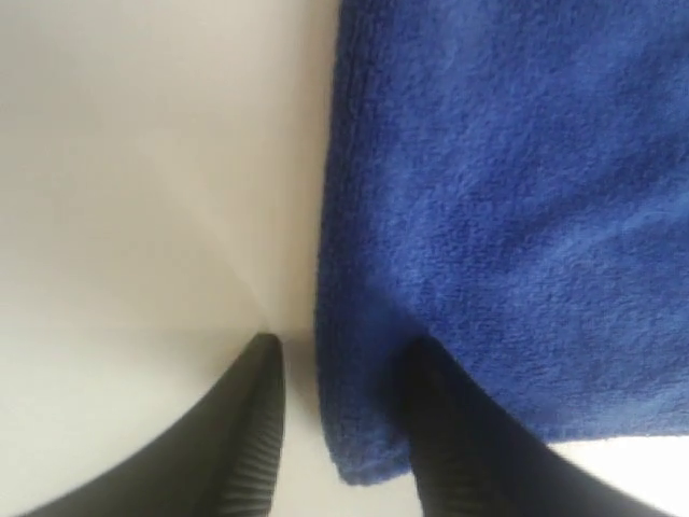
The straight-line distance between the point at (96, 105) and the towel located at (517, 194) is 0.08 m.
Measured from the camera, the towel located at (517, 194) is 0.11 m away.
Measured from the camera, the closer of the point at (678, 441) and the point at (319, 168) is the point at (319, 168).
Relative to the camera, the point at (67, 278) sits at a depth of 0.11 m.
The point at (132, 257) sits 0.11 m from the camera.
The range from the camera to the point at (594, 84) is 0.10 m.
